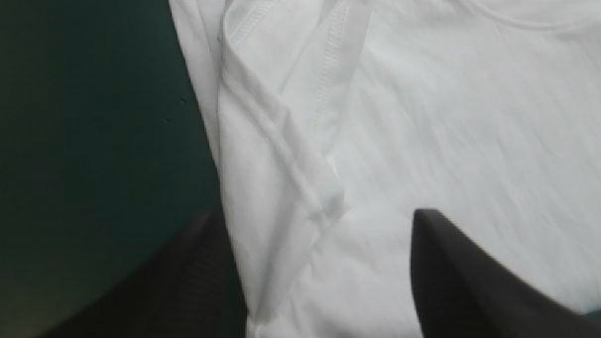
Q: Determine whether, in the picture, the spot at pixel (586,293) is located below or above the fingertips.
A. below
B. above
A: A
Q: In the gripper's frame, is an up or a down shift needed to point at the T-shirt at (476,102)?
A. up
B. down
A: B
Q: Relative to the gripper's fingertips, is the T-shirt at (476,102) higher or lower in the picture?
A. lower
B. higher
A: B
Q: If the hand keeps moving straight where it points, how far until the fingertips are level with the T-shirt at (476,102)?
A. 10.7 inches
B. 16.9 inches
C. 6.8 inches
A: C
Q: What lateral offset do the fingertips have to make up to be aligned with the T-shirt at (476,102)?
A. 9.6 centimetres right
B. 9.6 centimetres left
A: A
